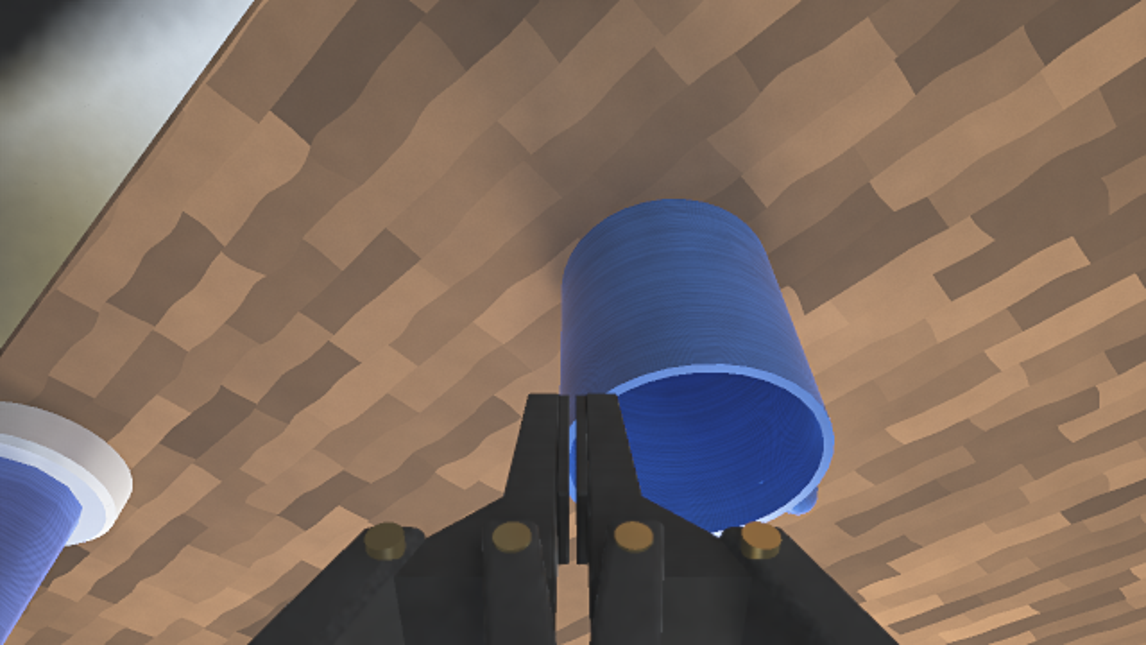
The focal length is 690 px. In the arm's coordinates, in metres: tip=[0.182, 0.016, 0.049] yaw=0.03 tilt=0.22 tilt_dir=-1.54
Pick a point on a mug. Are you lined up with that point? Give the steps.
Mug: at (683, 319)
Going straight down, the gripper lands at: (571, 99)
Error right in the image ≈ 0.032 m
Error up in the image ≈ -0.037 m
Image right, in the arm's axes = (cos(yaw), sin(yaw)) = (cos(0.03), sin(0.03)) = (1.000, 0.030)
Image up, in the arm's axes = (-sin(yaw), cos(yaw)) = (-0.030, 1.000)
Move = error right × image right + error up × image up = 0.032 × (1.000, 0.030) + (-0.037) × (-0.030, 1.000) = (0.033, -0.036) m
New position = tip + move = (0.182, 0.016) + (0.033, -0.036) = (0.215, -0.020) m
Length of the move = √(0.033² + (-0.036)²) = 0.049 m
Lined up (within 0.02 m)? 0.049 ≥ 0.02, so no
